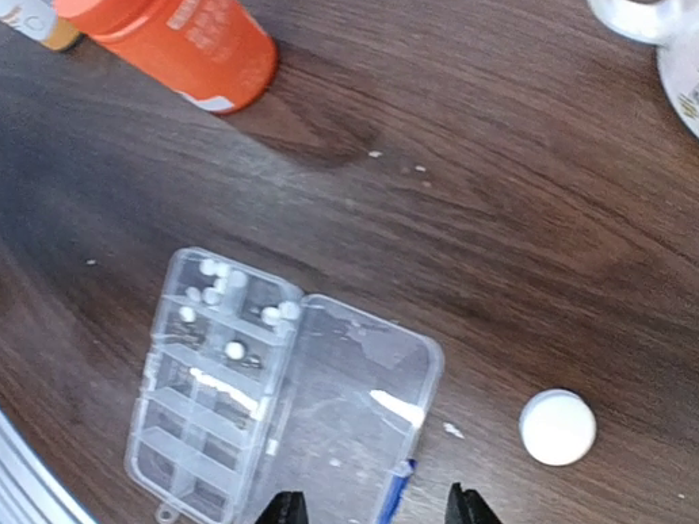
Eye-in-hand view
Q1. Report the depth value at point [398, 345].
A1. 19.0 centimeters

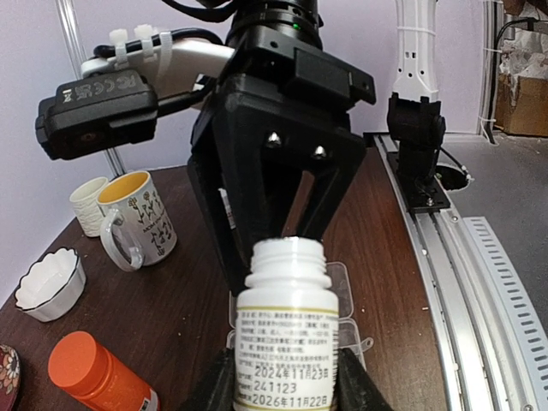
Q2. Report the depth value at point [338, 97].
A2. 11.1 centimeters

